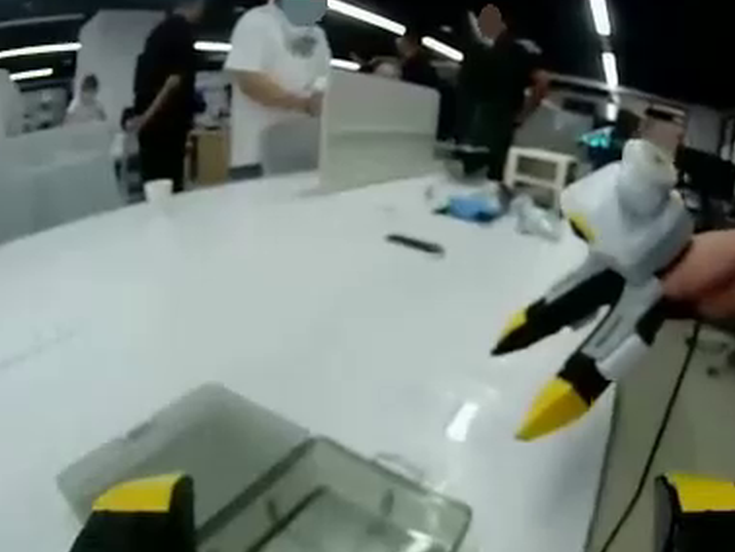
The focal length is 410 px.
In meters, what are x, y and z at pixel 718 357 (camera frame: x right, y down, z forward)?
(2.222, 0.495, 1.904)

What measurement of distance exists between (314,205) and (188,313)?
617 mm

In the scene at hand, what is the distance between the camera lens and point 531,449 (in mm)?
307

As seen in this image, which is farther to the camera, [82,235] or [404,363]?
[82,235]

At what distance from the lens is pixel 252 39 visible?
1.352 m

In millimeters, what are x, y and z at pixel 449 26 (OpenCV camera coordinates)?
(951, -3265, 4616)

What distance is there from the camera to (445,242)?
0.828 meters

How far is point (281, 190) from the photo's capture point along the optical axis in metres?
1.245

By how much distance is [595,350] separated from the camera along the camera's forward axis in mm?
222

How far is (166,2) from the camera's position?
3681 millimetres

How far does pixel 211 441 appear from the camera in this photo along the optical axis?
0.283 m

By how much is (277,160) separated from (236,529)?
1499 mm

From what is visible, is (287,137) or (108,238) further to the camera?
(287,137)

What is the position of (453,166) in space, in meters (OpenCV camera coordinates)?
(0.403, -0.531, 1.923)

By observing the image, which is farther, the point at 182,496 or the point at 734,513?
the point at 182,496

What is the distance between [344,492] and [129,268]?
1.803 ft

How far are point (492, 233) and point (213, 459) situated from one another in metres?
0.817

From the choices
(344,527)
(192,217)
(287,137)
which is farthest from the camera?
(287,137)

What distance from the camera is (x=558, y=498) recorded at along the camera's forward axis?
256 millimetres

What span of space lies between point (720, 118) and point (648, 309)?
672.7 centimetres

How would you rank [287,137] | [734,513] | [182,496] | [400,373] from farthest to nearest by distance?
1. [287,137]
2. [400,373]
3. [182,496]
4. [734,513]

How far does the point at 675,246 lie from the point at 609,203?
0.053 metres

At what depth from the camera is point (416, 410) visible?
355 mm
